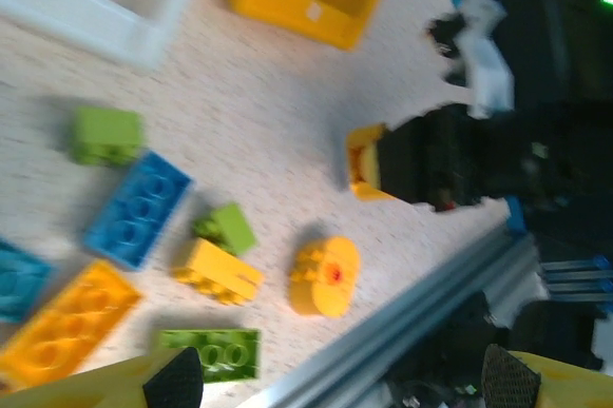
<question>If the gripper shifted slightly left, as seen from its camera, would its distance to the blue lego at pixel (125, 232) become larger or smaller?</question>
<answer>smaller</answer>
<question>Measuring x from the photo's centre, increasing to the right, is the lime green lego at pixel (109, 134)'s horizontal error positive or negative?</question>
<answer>negative</answer>
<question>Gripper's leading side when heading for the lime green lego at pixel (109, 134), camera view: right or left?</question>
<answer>left</answer>
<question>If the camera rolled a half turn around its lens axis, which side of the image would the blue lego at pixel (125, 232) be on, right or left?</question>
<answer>right</answer>
